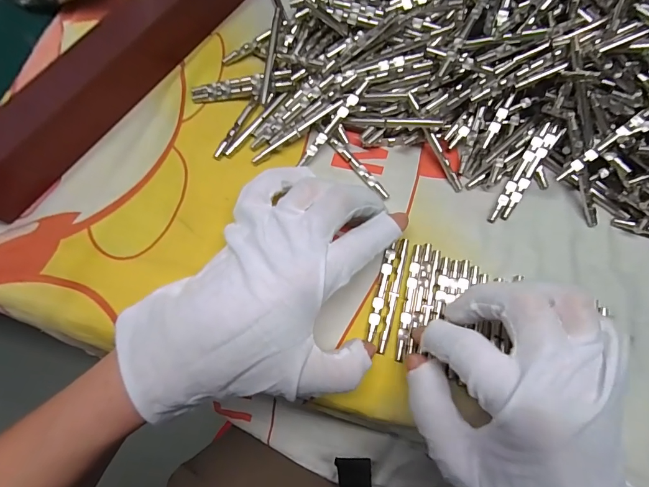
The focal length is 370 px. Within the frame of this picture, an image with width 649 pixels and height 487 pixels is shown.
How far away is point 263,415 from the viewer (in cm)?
30.3

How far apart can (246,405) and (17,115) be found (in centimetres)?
25.3

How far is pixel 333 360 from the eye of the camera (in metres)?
0.185

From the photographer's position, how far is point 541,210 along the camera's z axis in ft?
0.765

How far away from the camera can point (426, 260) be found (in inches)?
8.70

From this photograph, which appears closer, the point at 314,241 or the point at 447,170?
the point at 314,241

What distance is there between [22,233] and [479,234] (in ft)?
0.905

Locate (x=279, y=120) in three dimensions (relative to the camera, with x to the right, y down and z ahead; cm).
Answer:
(-2.9, -7.9, 23.7)

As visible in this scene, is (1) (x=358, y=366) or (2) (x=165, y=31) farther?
(2) (x=165, y=31)

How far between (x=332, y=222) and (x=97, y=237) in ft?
0.466

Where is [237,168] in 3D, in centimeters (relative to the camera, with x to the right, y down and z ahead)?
(-5.7, -4.9, 23.9)

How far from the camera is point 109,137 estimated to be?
23.7 centimetres

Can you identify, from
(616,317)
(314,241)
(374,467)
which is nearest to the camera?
(314,241)

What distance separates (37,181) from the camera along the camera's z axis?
0.742 ft

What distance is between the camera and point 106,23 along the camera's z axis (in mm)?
220

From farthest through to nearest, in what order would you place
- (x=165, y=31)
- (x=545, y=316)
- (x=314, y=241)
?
(x=165, y=31) > (x=314, y=241) > (x=545, y=316)

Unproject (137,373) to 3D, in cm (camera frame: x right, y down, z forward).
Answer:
(-8.5, 5.9, 16.7)

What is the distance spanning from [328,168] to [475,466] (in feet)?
0.581

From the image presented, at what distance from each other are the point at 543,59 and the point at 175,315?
9.55 inches

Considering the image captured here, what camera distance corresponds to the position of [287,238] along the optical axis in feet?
0.603

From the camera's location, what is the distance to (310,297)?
176mm

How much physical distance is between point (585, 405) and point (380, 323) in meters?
0.100
